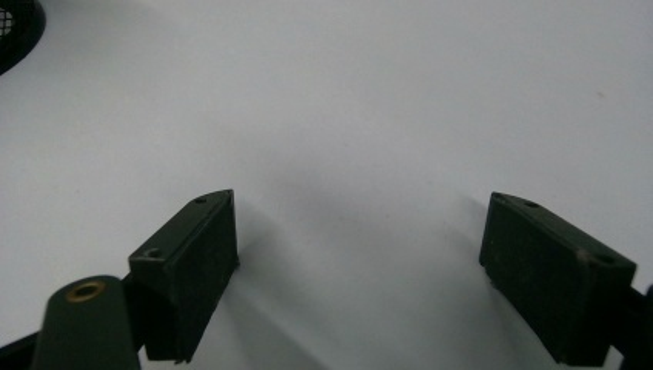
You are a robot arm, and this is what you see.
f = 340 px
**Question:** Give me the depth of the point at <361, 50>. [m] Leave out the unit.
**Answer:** 0.146

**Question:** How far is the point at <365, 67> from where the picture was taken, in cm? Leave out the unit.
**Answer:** 13.9

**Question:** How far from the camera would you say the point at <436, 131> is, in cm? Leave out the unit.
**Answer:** 11.6

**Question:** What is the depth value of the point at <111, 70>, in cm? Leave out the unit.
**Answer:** 13.8

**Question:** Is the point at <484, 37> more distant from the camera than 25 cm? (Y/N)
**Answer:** N

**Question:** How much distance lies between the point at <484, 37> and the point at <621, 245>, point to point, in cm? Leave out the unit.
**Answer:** 10.5

